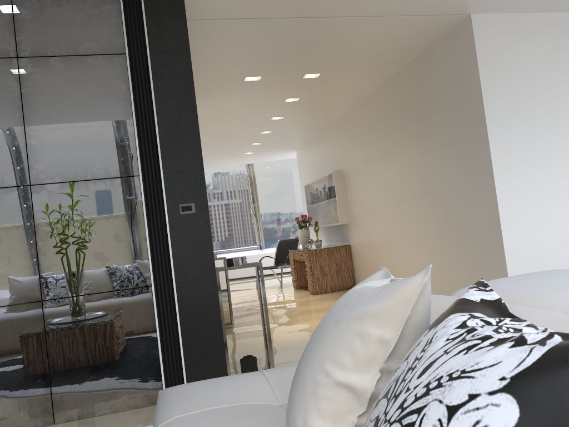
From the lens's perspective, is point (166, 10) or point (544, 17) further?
point (544, 17)

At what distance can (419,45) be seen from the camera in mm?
5310

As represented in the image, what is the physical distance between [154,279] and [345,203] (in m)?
5.34

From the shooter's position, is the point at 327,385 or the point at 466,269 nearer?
the point at 327,385

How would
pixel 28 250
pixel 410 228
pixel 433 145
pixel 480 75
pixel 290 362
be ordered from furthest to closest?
1. pixel 410 228
2. pixel 433 145
3. pixel 480 75
4. pixel 290 362
5. pixel 28 250

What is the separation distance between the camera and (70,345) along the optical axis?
10.8 feet

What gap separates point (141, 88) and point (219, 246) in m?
10.5

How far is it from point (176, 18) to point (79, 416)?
9.37ft

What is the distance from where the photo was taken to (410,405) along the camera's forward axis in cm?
66

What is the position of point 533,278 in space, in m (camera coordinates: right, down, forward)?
(0.69, 0.18, 1.36)

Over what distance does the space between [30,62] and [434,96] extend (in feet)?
12.9

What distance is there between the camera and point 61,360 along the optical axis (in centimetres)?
327

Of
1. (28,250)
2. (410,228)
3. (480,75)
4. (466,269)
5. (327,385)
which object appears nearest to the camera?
(327,385)

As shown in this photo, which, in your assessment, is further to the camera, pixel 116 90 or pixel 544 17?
pixel 544 17

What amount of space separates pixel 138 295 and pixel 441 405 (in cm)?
307

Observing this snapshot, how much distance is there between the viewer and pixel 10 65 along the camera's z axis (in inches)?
131

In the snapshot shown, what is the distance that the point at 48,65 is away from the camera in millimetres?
3383

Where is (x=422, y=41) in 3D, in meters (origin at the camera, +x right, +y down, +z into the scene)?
(1.45, -1.81, 5.20)

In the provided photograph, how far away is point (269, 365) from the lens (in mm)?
3628

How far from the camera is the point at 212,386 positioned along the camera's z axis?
6.41ft

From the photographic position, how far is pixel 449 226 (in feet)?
17.7

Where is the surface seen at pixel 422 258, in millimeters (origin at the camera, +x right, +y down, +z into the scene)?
(1695, 549, 6048)

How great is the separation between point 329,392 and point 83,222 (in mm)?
2799
